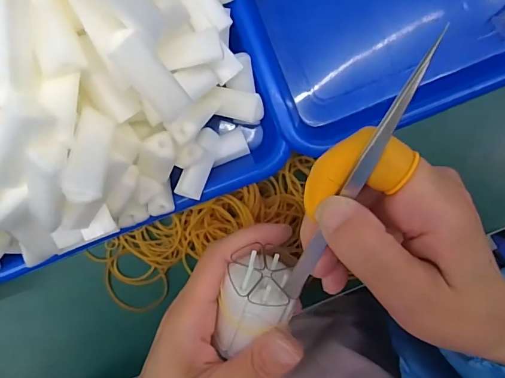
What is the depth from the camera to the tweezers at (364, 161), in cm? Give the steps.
Edges: (448, 24), (288, 296)
Physical size across the line of sight ≈ 12.8 cm
Apparent size = √((448 − 288)² + (296 − 24)²) = 316 px
Focal length ≈ 400 px
Depth = focal length × physical size ÷ apparent size = 400 × 12.8 ÷ 316 = 16.2 cm
